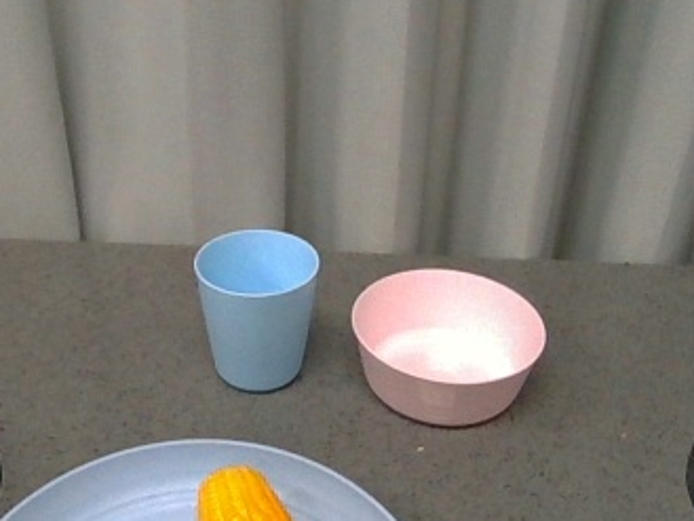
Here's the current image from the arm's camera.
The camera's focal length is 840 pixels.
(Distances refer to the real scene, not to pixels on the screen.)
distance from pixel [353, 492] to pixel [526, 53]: 366 millimeters
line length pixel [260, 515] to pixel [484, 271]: 356 millimeters
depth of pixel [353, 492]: 432 millimeters
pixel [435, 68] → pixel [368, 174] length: 97 millimeters
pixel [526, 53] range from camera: 640 millimeters
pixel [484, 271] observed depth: 692 millimeters
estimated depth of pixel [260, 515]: 389 millimeters
